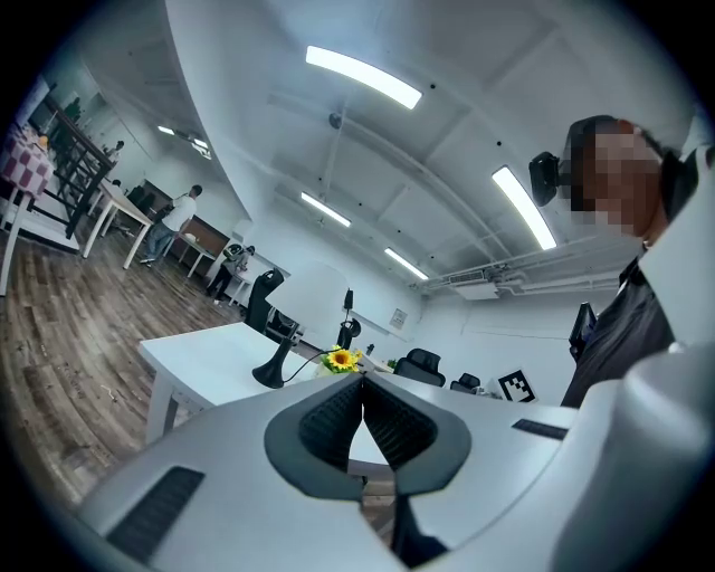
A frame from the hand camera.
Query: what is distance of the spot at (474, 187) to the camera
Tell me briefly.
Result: The camera is 2.02 m from the spot at (474, 187).
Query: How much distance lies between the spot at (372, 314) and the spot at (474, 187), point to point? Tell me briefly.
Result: Looks like 3.65 m.
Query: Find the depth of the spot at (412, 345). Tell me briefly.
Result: I'd say 4.52 m.
